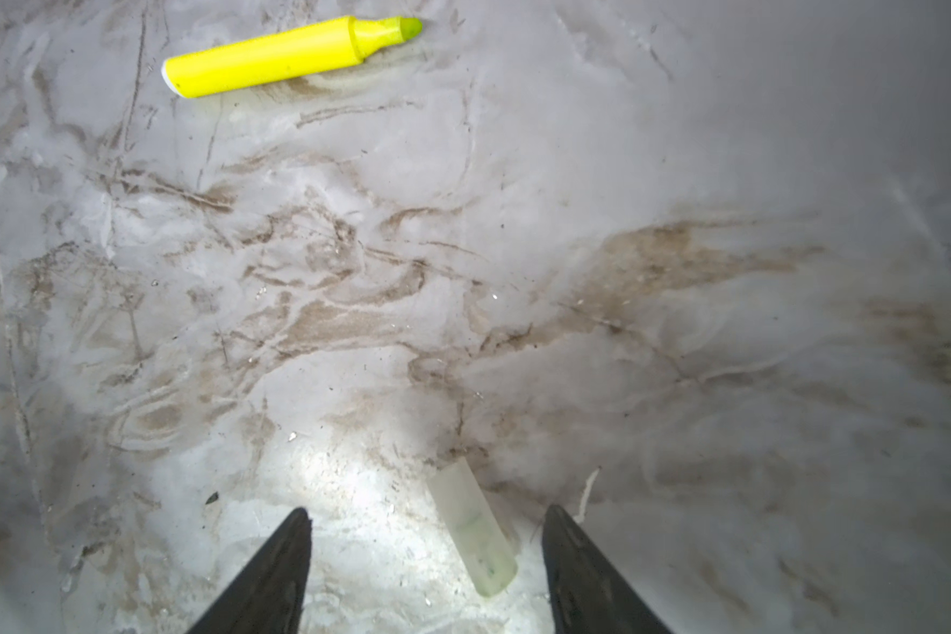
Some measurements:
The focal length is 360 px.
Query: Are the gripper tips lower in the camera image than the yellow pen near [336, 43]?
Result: Yes.
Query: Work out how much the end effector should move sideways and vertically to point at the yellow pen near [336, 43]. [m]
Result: 0.033m left / 0.114m up.
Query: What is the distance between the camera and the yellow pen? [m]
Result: 0.140m.
